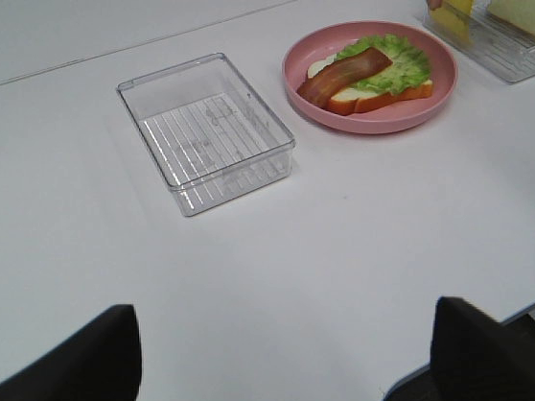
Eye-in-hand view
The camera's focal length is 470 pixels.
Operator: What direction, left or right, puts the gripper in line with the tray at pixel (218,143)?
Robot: left
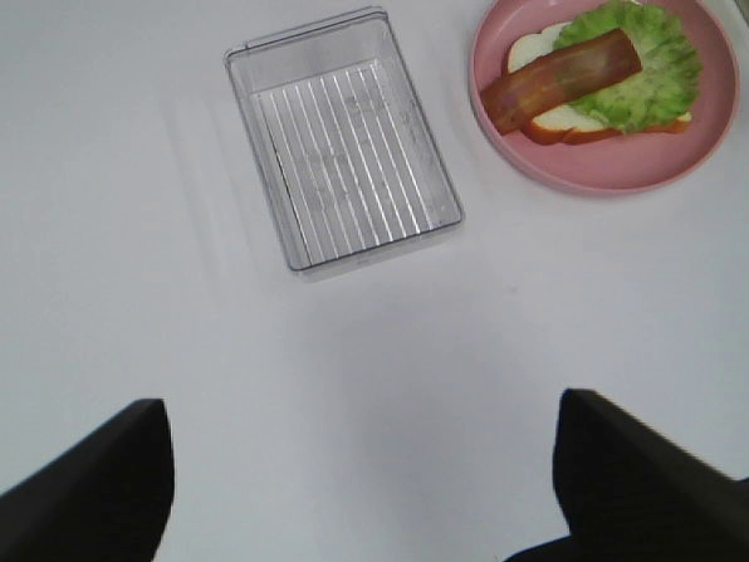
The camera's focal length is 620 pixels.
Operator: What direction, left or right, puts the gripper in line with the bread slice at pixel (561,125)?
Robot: right
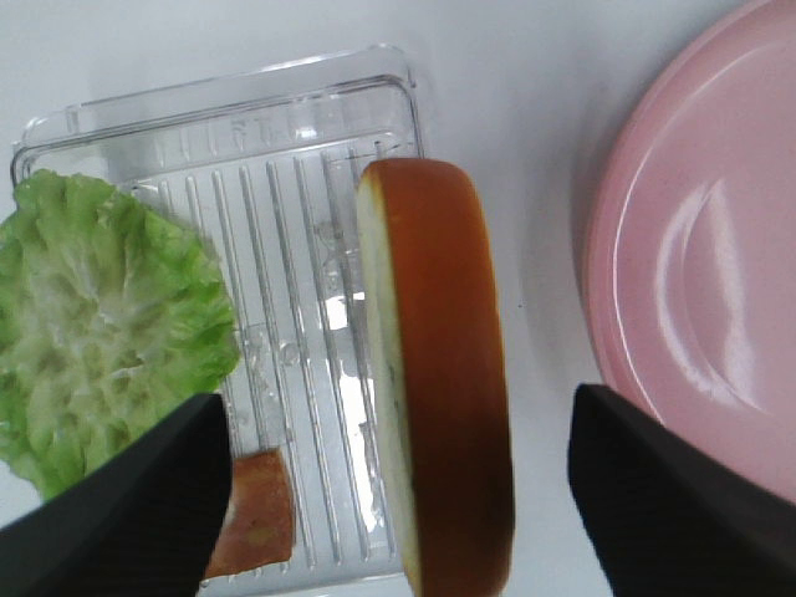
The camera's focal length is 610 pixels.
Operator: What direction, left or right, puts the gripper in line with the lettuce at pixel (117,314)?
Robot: left
